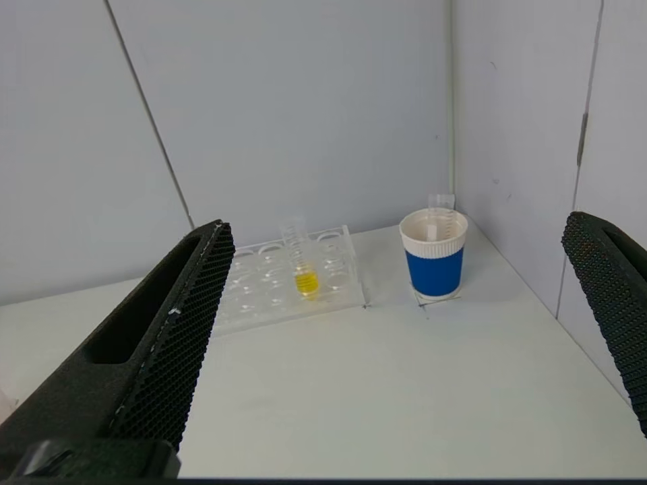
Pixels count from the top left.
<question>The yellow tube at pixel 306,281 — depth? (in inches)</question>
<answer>20.2 inches</answer>
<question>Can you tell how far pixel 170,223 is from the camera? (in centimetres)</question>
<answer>66.2 centimetres</answer>
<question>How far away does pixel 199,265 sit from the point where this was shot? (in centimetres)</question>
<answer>10.4 centimetres</answer>
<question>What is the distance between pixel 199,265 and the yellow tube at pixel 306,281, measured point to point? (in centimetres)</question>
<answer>41.2 centimetres</answer>
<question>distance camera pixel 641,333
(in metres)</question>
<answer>0.081 metres</answer>
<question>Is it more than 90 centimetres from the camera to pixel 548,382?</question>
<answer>No</answer>
